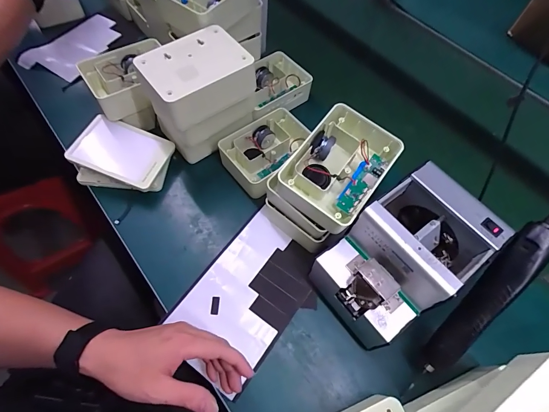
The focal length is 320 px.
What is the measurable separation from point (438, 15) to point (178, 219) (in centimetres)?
85.2

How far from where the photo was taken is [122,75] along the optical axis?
53.0cm

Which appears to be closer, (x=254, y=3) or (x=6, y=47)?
(x=254, y=3)

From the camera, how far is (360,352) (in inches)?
16.59

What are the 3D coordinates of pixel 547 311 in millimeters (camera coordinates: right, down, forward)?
(383, 148, 449)

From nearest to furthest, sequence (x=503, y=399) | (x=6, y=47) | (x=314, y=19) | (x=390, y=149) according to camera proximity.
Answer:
1. (x=503, y=399)
2. (x=390, y=149)
3. (x=6, y=47)
4. (x=314, y=19)

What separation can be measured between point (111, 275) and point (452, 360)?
1.901 ft

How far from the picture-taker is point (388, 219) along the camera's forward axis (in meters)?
0.355

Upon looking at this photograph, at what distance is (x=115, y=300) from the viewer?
590mm

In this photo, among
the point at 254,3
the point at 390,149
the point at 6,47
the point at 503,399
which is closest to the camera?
the point at 503,399

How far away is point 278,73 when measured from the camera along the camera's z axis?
614 millimetres

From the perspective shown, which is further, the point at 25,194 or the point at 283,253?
the point at 25,194

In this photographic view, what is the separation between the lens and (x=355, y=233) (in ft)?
1.324

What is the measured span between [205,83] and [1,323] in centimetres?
34.9

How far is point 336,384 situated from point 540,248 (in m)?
0.278

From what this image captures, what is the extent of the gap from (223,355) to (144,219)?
0.264 m

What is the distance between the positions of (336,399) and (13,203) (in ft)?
3.018

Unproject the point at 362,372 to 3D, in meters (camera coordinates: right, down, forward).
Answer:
(0.112, 0.212, 0.410)

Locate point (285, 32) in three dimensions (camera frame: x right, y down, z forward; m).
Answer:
(0.027, -0.431, 0.797)

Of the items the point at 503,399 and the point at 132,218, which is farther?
the point at 132,218

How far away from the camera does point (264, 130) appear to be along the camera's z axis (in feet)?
1.799

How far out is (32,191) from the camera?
838 mm

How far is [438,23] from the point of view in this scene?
33.27 inches
